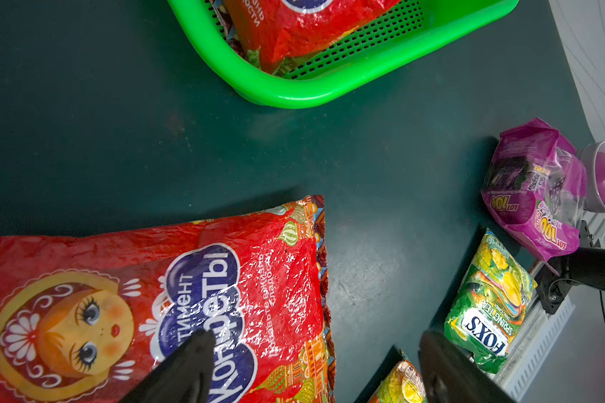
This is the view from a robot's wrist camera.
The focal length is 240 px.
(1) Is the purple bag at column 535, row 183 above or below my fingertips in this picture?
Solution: Above
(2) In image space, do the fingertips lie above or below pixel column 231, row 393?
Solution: Above
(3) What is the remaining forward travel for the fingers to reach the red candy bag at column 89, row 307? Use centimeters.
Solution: ~4.2 cm
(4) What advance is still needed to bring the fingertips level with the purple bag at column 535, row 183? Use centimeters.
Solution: ~23.1 cm
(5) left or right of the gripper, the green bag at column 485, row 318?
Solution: Right
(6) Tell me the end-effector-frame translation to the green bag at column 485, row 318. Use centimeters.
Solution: Right 22.1 cm, down 17.6 cm, forward 16.2 cm
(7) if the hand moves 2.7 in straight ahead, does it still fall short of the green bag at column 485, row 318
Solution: Yes
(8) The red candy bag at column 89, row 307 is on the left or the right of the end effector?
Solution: Left
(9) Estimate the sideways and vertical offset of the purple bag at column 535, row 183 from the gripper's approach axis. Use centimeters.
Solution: Right 28.3 cm, down 2.5 cm
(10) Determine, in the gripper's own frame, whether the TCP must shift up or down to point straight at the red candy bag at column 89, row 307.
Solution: Down
